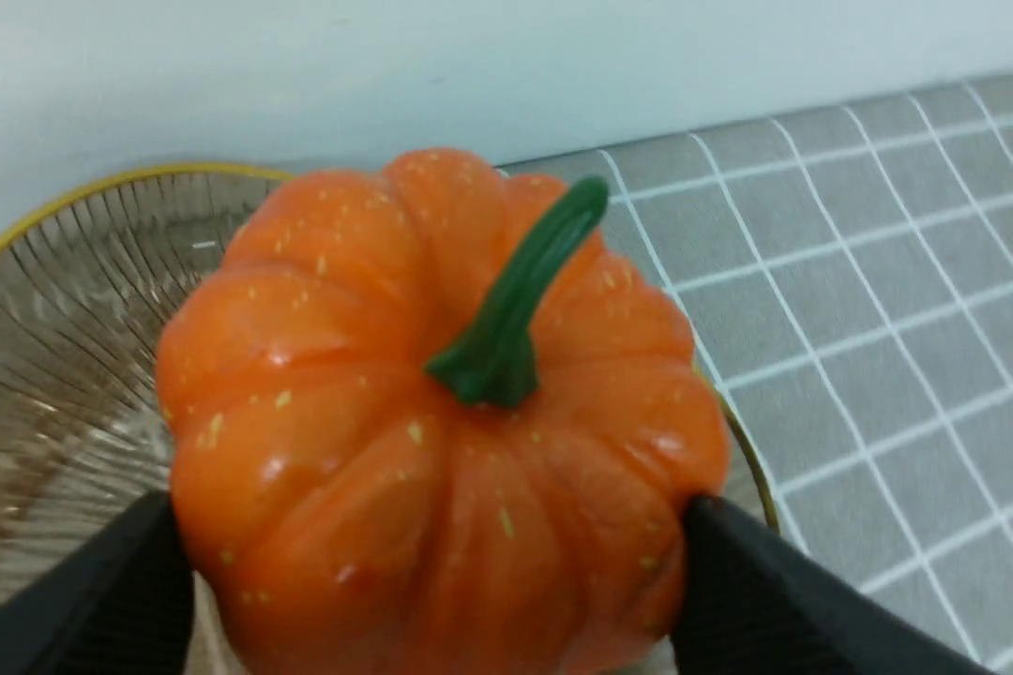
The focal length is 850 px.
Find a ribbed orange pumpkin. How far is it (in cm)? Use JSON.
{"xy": [431, 412], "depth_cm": 9.9}
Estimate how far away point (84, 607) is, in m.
0.09
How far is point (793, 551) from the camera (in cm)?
9.6
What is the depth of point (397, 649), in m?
0.09
